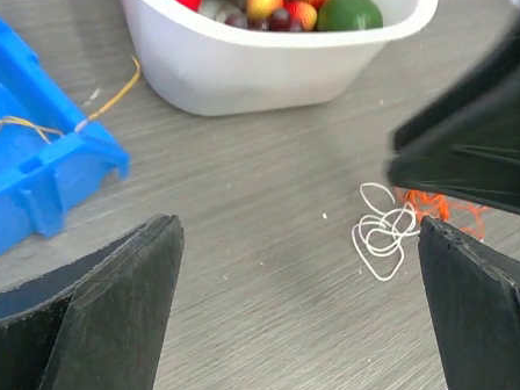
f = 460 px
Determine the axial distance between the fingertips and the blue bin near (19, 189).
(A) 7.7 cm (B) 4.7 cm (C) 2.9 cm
(A)
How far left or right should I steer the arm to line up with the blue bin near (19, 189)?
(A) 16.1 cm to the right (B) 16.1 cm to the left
(B)
